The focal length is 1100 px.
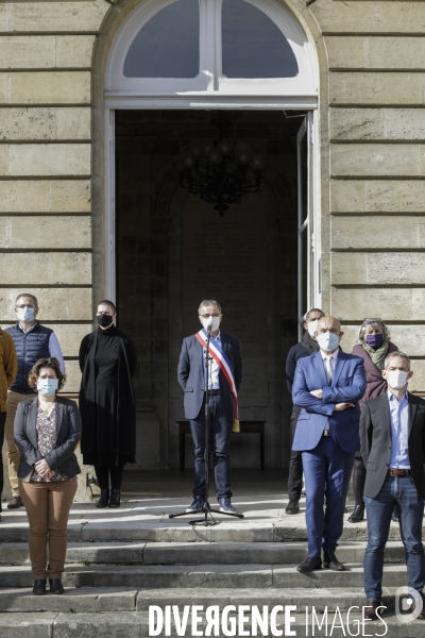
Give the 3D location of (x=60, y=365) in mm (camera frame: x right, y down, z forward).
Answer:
(-1178, 357, 8523)

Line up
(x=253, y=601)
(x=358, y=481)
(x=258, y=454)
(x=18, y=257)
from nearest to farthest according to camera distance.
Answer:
(x=253, y=601), (x=358, y=481), (x=18, y=257), (x=258, y=454)

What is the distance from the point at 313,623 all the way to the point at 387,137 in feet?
17.0

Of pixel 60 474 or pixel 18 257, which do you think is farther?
pixel 18 257

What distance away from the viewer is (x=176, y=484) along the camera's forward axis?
12.4 m

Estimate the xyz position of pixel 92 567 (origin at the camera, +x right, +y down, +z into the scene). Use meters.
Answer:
(-0.88, 1.83, 8.12)

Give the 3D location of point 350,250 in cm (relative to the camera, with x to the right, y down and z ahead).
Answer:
(133, -66, 1064)

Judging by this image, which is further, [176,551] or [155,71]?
[155,71]

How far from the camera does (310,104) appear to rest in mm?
10969

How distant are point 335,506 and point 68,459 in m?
1.92

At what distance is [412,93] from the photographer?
10727 millimetres

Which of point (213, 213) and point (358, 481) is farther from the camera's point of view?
point (213, 213)

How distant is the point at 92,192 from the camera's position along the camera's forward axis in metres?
10.7

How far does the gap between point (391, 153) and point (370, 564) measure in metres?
4.79

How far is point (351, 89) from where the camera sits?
1073 centimetres

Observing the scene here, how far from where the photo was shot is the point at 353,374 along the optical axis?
26.3 ft

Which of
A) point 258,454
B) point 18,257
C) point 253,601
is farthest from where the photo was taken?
point 258,454

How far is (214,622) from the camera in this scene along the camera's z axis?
23.9ft

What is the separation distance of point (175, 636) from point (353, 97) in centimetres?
573

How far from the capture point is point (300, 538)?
8523 mm

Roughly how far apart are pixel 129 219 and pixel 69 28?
5611 millimetres

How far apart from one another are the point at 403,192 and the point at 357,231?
583mm

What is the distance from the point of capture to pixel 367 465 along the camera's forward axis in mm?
7270
